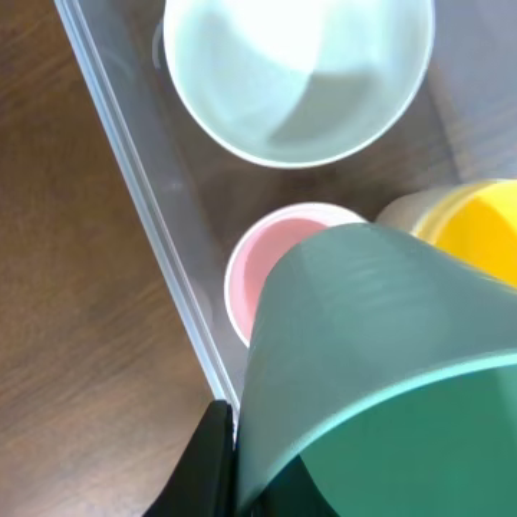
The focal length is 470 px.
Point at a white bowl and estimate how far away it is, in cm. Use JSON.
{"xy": [299, 71], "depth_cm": 25.6}
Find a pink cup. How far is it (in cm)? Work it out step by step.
Location: (296, 221)
Endpoints: (227, 310), (326, 204)
Span in the image = √((326 - 227)² + (310 - 204)²) = 145 px
Real span ≈ 6.3 cm
Depth = focal length · real span / span in the image = 470 · 6.3 / 145 = 20.4 cm
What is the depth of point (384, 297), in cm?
9.0
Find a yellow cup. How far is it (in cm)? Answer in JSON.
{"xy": [510, 224], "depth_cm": 22.3}
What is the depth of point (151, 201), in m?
0.20
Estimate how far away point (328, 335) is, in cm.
8.5
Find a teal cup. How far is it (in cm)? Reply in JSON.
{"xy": [453, 404], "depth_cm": 12.7}
